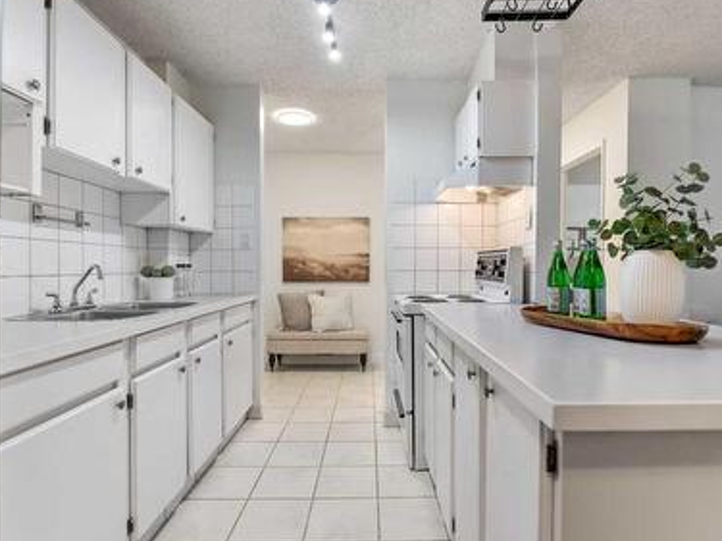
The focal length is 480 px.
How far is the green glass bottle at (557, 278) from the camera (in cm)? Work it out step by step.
Edge pixels: (560, 242), (558, 313)
True size ~ 25.7 cm
Size in pixels = sqrt((560 - 558)**2 + (313 - 242)**2) = 71 px
Distance from the camera = focal length * true size / size in pixels = 480 * 25.7 / 71 = 173.7 cm
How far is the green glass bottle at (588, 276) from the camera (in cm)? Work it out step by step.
Edge pixels: (591, 242), (589, 318)
True size ~ 24.1 cm
Size in pixels = sqrt((591 - 589)**2 + (318 - 242)**2) = 76 px
Distance from the camera = focal length * true size / size in pixels = 480 * 24.1 / 76 = 152.2 cm
